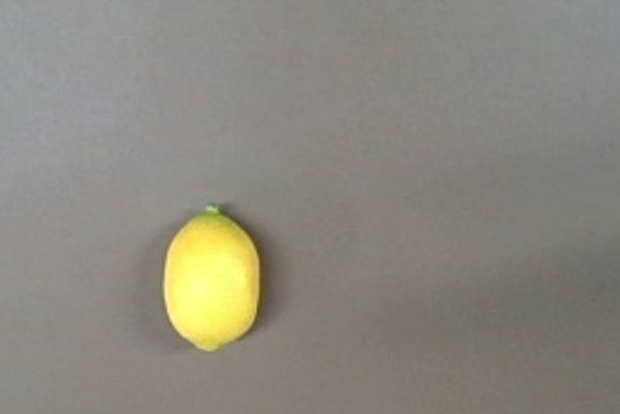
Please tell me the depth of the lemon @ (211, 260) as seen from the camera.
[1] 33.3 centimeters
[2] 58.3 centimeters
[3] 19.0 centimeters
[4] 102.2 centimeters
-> [2] 58.3 centimeters
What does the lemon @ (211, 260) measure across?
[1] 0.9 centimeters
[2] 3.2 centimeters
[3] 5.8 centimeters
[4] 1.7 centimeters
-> [3] 5.8 centimeters
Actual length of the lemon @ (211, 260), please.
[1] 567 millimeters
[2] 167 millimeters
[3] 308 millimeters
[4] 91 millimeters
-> [4] 91 millimeters
